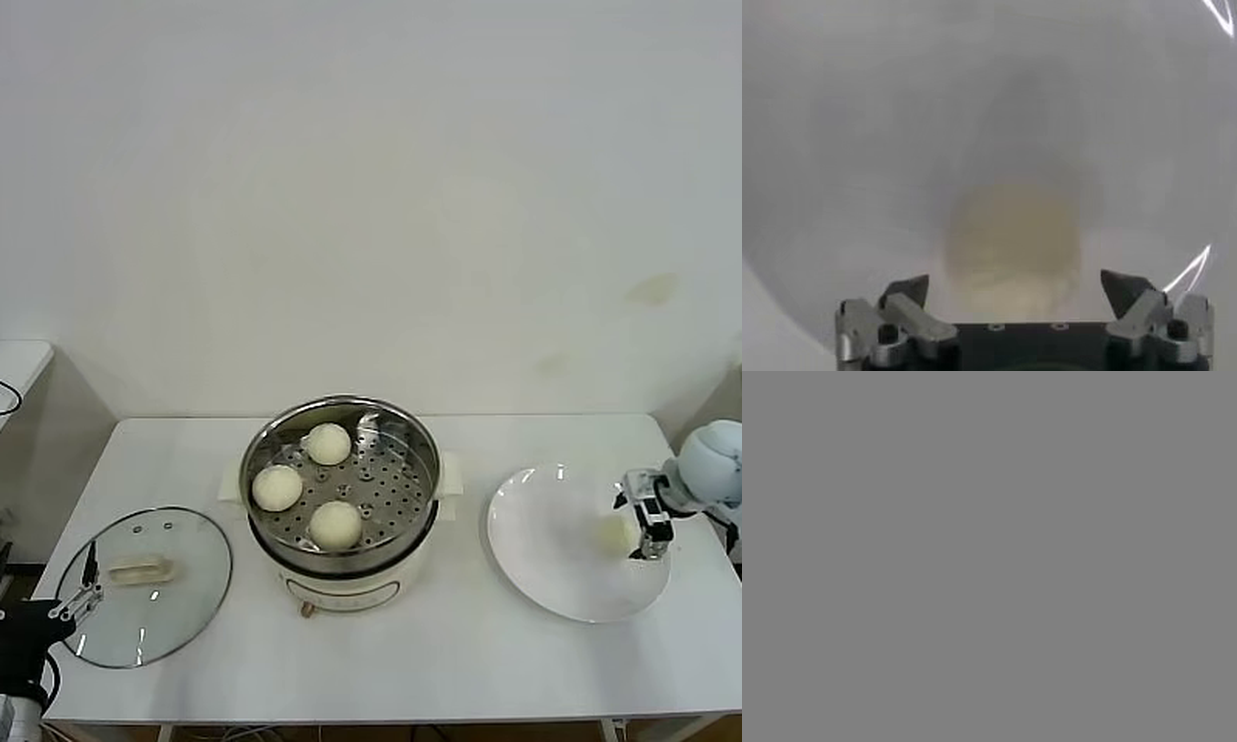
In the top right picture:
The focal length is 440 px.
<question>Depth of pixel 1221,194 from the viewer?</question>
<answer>approx. 29.4 cm</answer>
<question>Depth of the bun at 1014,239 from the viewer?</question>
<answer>approx. 26.9 cm</answer>
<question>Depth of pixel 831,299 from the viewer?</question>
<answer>approx. 23.5 cm</answer>
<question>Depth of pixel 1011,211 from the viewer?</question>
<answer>approx. 26.7 cm</answer>
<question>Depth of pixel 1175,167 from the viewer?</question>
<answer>approx. 28.9 cm</answer>
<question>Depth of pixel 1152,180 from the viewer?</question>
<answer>approx. 28.8 cm</answer>
